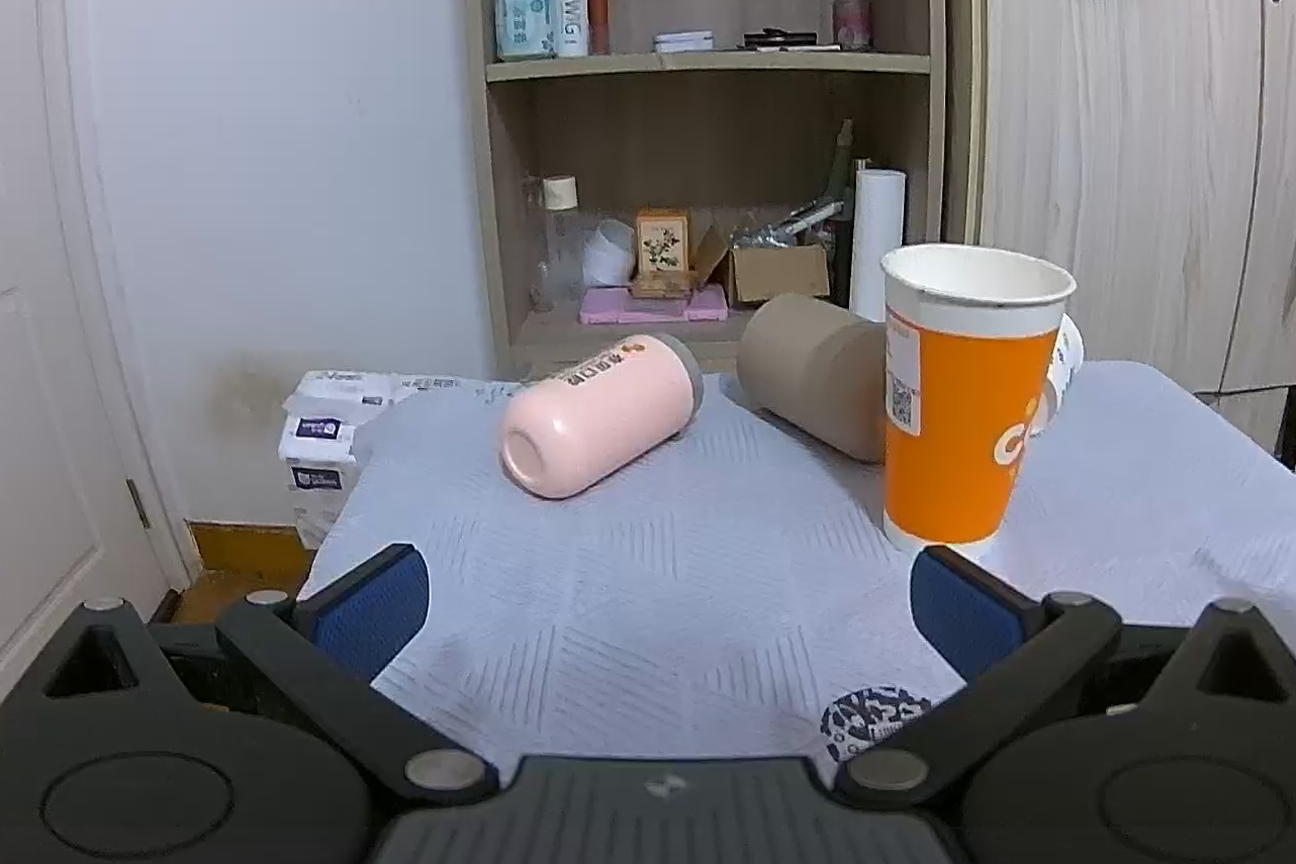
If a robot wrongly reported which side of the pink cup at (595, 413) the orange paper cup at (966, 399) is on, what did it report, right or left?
left
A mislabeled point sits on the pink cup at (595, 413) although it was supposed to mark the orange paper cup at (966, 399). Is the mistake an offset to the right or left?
left
